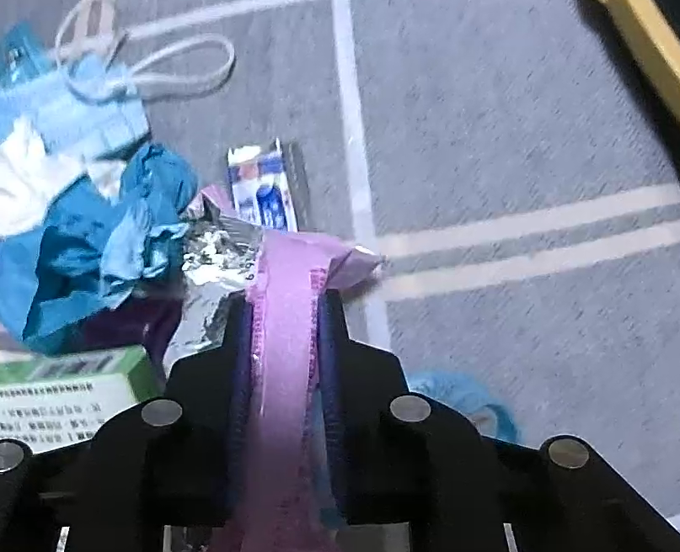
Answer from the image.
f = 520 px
Find the distance between point 227,87 and the camera. Round it.
approx. 20 cm

For the log: distance between point 42,468 and point 81,241? Round it.
approx. 8 cm

How far does the camera sit from point 679,192? Round it.
approx. 17 cm

From this vantage point, how far off is point 671,388? Round it.
approx. 16 cm

Given point 42,468 and point 81,241, return the one farther from the camera.
point 81,241

